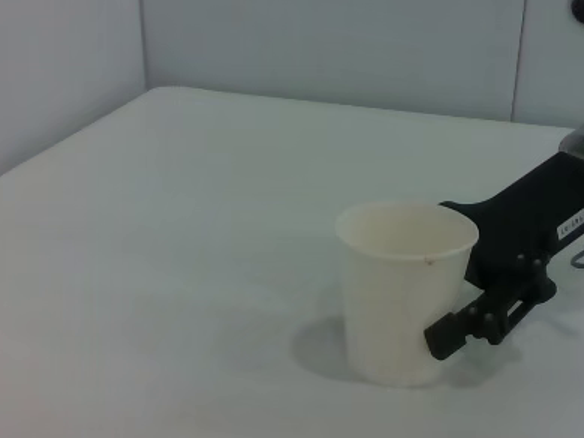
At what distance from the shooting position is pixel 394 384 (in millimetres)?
473

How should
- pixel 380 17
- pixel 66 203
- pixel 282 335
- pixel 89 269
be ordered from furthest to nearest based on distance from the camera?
pixel 380 17
pixel 66 203
pixel 89 269
pixel 282 335

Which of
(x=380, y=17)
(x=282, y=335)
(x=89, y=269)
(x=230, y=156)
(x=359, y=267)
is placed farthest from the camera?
(x=380, y=17)

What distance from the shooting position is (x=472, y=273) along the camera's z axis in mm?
488

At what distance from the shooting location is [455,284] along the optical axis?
1.483 ft

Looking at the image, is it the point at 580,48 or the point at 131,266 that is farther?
the point at 580,48

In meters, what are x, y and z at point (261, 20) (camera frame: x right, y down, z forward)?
(-0.030, -0.197, 0.918)

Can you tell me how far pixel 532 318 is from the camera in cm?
54.7

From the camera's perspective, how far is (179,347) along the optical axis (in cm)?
50.6

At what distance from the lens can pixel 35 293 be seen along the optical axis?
21.94 inches

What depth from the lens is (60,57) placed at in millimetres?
808

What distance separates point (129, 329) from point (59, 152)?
30.8cm

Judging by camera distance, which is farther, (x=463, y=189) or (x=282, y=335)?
(x=463, y=189)

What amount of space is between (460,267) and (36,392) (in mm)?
221

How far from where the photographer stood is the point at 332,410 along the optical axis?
17.93 inches

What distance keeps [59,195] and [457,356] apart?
1.125ft

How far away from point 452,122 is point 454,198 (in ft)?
0.656

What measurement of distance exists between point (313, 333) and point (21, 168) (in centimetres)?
33.6

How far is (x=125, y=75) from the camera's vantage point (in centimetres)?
92.8

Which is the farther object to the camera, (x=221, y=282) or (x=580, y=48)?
(x=580, y=48)

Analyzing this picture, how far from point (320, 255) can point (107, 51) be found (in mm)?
380

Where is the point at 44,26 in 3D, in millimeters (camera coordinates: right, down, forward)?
(-206, -160, 779)

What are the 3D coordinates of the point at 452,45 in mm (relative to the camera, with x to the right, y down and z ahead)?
(154, -166, 880)
